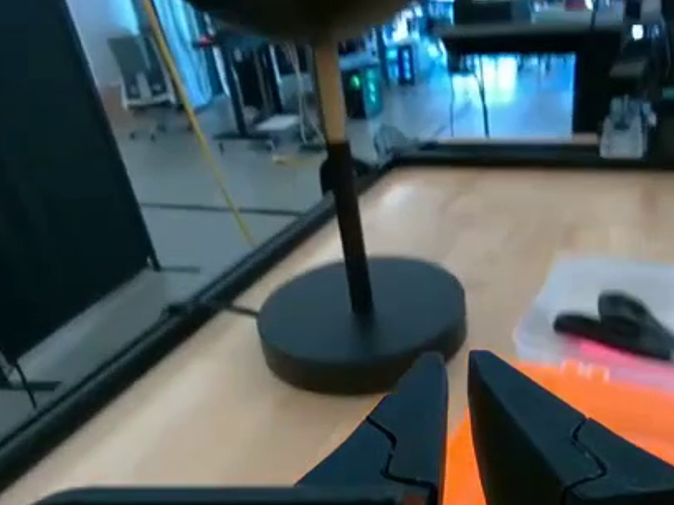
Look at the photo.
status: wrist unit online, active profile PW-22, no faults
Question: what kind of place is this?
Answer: It looks like a lab or office workspace with desks and equipment in the background.

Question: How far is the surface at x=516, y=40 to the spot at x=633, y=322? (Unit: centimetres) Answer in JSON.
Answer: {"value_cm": 96}

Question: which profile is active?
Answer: PW-22

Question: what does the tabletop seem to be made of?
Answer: It looks like light-coloured wood or a wood laminate.

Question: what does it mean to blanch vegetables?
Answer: Boil briefly, then chill in ice water

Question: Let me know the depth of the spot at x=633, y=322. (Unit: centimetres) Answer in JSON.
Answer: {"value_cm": 33}

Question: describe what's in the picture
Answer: A gripper's dark fingers reach over a light tabletop with a round black stand, an orange item and a clear container holding something black, with a workspace behind.

